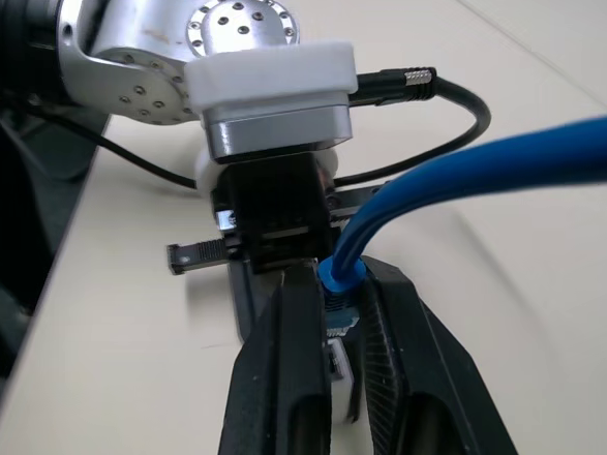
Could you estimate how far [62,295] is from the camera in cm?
20.3

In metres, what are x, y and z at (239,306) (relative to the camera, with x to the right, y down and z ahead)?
(-0.026, 0.032, 0.163)

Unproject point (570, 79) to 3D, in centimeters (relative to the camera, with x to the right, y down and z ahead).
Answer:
(22.1, -12.3, 34.1)

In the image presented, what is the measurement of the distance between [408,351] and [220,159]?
8.0 cm

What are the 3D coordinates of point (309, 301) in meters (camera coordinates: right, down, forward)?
(0.001, 0.013, 0.073)

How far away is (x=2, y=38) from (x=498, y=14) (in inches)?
17.46

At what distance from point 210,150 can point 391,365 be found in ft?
0.265

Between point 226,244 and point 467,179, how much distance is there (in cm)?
12.4

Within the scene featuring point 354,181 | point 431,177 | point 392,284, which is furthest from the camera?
point 354,181

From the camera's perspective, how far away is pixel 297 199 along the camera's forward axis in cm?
15.4

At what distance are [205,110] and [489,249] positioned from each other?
17.2 cm

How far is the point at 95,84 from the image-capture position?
0.189 m

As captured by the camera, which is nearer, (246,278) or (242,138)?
(242,138)

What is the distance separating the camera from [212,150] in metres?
0.117

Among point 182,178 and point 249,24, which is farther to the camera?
point 182,178

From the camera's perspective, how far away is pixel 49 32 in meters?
0.179

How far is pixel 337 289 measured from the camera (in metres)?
0.083

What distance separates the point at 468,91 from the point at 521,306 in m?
0.106

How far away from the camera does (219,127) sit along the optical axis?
11.3 cm

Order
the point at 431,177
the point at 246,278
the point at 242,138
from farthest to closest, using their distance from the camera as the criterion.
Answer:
the point at 246,278 > the point at 242,138 > the point at 431,177

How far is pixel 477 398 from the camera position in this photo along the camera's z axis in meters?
0.060

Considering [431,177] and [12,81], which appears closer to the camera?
[431,177]

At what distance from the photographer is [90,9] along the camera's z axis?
17.7 centimetres
